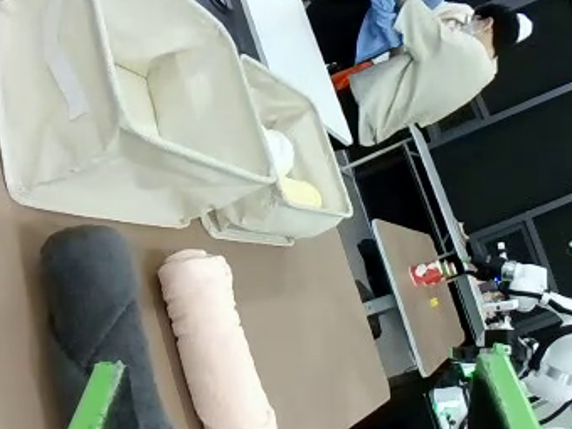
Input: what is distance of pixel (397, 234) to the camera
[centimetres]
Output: 233.2 cm.
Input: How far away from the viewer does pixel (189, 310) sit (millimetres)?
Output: 600 mm.
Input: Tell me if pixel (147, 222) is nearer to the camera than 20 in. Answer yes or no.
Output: No.
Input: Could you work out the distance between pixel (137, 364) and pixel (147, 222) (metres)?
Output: 0.239 m.
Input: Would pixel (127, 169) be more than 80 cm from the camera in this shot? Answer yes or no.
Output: No.
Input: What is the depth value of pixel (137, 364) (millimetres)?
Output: 447 mm.
